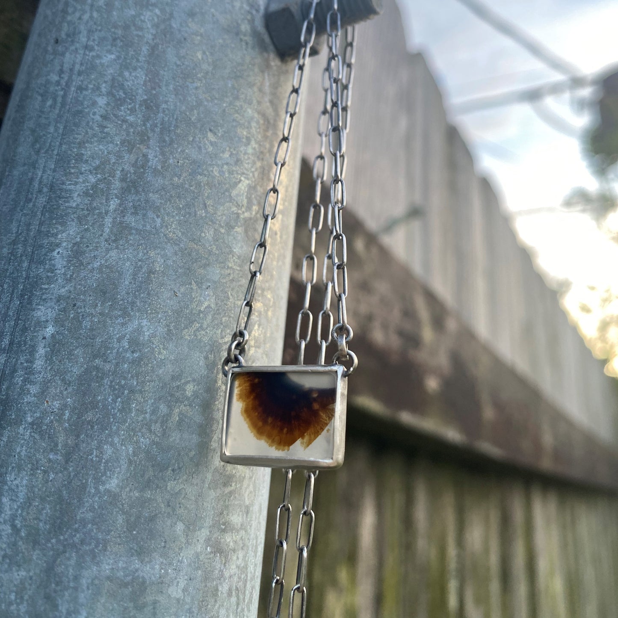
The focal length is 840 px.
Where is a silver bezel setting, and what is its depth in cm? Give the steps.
Pixel: (294, 459)
Edge pixels: (220, 455), (347, 398)
Size in the image = √((347 - 220)² + (455 - 398)²) = 139 px
Actual size ≈ 2.2 cm
Depth = focal length × actual size / size in the image = 840 × 2.2 / 139 = 13.3 cm
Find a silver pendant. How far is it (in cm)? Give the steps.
Pixel: (285, 416)
Edge pixels: (223, 421), (345, 412)
Size in the image = √((345 - 223)² + (421 - 412)²) = 122 px
Actual size ≈ 2.0 cm
Depth = focal length × actual size / size in the image = 840 × 2.0 / 122 = 13.8 cm
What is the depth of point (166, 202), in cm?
14.6
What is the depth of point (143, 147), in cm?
14.8
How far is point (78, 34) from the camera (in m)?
0.154
